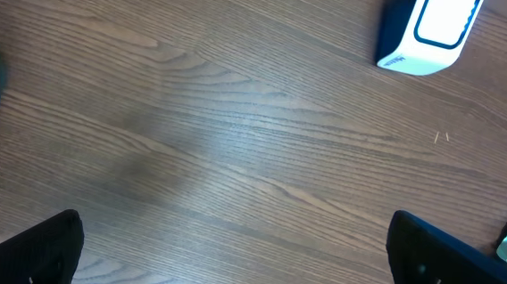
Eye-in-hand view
| fingertip distance (the white barcode scanner) | 407 millimeters |
